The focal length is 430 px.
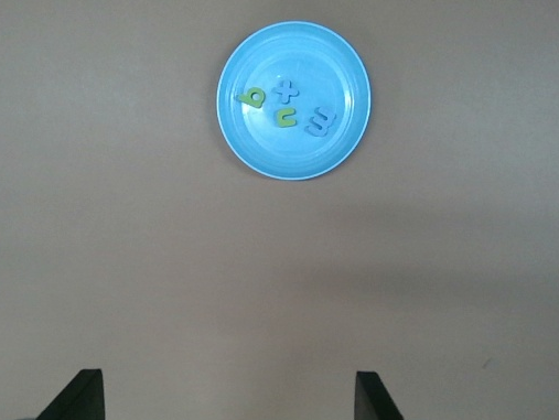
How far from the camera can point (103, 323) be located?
2.029 ft

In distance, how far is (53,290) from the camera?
610 millimetres

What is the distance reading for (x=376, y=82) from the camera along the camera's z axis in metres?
0.585

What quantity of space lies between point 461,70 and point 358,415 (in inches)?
21.83

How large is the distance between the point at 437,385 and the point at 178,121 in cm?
54.3

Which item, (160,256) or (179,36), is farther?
(160,256)

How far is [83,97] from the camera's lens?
1.887 ft

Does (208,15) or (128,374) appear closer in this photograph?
(208,15)

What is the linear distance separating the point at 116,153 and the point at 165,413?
0.403m

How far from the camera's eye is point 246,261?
0.611m

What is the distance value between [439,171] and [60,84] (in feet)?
1.746

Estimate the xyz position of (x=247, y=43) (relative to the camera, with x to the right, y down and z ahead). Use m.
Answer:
(-0.042, -0.212, 0.554)

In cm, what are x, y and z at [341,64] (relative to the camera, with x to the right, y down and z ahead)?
(7.9, -18.7, 56.7)

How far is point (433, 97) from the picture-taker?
1.935 feet

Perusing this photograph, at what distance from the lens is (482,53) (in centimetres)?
58.4

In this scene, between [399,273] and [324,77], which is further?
[399,273]

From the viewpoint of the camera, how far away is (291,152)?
588mm

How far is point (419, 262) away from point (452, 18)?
12.89 inches

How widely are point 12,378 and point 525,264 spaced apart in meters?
0.790

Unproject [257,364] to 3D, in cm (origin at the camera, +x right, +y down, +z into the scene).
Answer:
(-3.4, 23.3, 63.2)

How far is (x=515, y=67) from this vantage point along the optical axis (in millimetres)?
587
